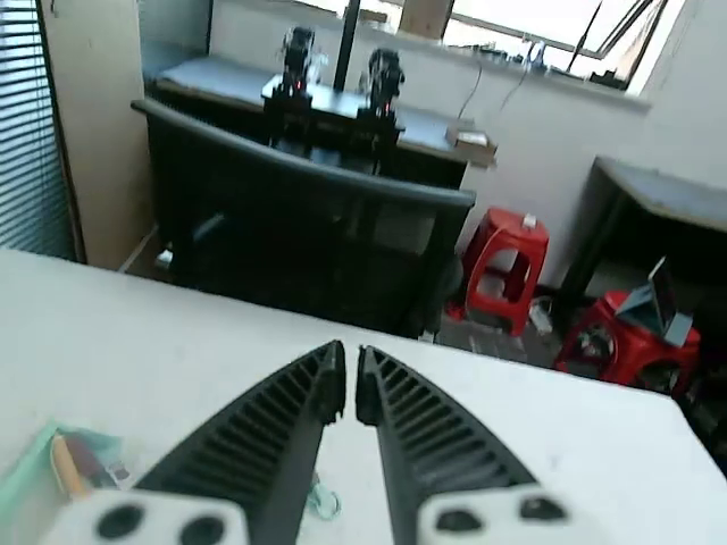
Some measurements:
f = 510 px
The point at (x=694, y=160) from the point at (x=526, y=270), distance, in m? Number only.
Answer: 0.73
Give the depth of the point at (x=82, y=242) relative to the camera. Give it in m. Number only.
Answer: 1.20
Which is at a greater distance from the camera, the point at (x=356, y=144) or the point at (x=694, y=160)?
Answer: point at (x=694, y=160)
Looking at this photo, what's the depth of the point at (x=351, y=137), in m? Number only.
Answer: 1.27
